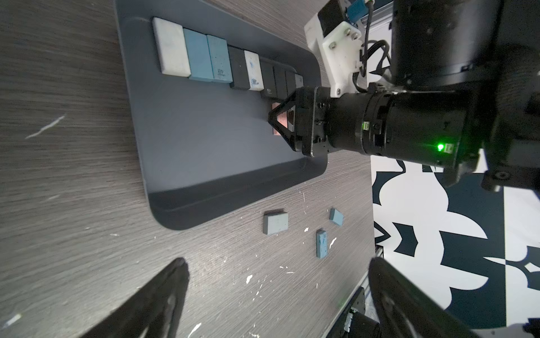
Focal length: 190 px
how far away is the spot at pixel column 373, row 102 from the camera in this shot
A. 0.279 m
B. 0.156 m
B. 0.156 m
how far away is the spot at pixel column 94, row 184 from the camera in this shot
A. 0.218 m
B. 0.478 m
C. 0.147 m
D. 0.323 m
C. 0.147 m
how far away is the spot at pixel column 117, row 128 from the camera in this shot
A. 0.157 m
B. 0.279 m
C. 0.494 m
A. 0.157 m
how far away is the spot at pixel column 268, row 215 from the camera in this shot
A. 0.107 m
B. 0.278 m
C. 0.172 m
B. 0.278 m
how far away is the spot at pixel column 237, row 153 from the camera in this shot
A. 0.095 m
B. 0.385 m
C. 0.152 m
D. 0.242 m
D. 0.242 m
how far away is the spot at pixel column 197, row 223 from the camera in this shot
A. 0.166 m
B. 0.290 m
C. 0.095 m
A. 0.166 m
